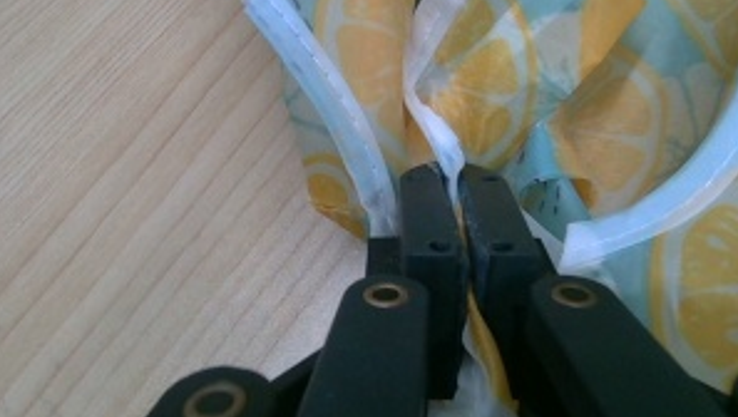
Query: Find the depth of point 205,132. [centimeters] Tell me briefly.
Result: Approximately 15.6 centimeters.
Query: What distance is there between point 205,132 and point 187,48, in centimeters? Answer in a sentence.
Result: It's about 3.1 centimeters.
Query: I'm trying to figure out if point 187,48 or point 229,361 is closer to the camera. Which? Answer in a sentence.
Result: Point 229,361 is nearer.
Query: What depth would a depth sensor at the camera report for point 244,207, in centimeters? Tell me briefly.
Result: Approximately 14.7 centimeters.
Query: What's the z-distance of point 272,8 from the camera, in centimeters? Answer in a sentence.
Result: That's 11.8 centimeters.
Query: From this vantage point, how far off is point 577,289, in centimeters? Tell me briefly.
Result: 7.3 centimeters, roughly.
Query: Camera distance of point 339,187, in centimeters? Tell me briefly.
Result: 12.3 centimeters.
Query: Tell me the distance between point 244,207 and point 272,8. [centimeters] Tell me briefly.
Result: Roughly 5.4 centimeters.
